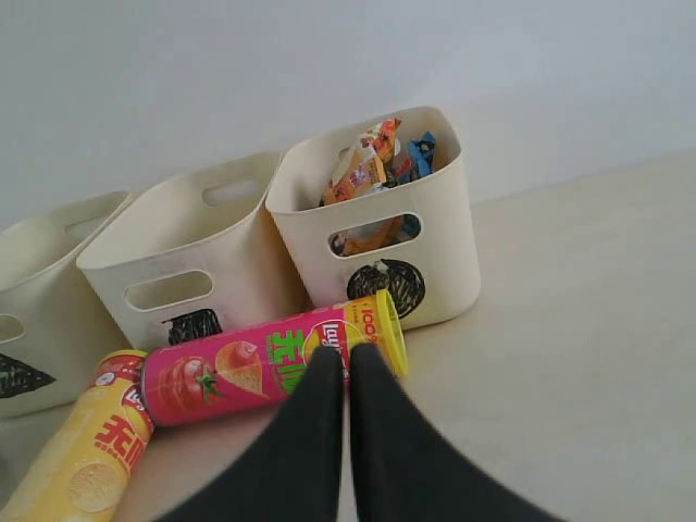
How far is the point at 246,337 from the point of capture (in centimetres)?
43.4

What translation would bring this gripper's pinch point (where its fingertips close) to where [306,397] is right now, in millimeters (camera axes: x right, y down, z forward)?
(-6, -5, -29)

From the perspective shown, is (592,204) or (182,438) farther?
(592,204)

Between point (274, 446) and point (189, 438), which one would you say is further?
point (189, 438)

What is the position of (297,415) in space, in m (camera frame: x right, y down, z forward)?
(-0.008, 0.028, 0.085)

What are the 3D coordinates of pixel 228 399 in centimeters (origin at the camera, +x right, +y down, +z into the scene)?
(-9.2, 12.7, 42.5)

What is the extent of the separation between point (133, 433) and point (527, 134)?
512 mm

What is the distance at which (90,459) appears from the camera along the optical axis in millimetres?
375

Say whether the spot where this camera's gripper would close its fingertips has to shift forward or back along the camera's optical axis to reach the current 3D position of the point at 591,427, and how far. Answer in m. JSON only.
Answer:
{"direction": "forward", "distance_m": 0.226}

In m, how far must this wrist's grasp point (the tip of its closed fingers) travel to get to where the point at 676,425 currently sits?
0.303

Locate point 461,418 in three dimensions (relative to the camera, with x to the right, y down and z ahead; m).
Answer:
(0.082, 0.127, 0.383)

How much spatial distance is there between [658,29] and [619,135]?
116mm

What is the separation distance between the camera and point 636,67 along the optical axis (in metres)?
0.590

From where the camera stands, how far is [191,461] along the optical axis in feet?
1.395

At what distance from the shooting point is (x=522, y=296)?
48.4cm

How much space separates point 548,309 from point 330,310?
7.37 inches

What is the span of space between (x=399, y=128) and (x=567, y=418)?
0.363 metres

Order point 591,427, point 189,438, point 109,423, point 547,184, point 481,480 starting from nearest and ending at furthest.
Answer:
point 481,480 < point 591,427 < point 109,423 < point 189,438 < point 547,184

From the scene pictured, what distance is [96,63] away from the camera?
613 mm

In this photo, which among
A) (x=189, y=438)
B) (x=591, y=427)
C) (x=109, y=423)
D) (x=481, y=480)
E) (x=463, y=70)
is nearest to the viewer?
(x=481, y=480)

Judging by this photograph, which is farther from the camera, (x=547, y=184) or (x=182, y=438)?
(x=547, y=184)

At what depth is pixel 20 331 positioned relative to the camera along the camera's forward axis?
504mm

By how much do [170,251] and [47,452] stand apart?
0.544ft

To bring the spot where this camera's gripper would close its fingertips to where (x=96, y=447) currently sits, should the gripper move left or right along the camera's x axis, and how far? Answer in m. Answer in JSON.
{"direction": "left", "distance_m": 0.176}

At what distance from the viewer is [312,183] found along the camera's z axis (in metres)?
0.638

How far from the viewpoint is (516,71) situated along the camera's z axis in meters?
0.597

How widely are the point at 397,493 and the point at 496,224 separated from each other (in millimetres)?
574
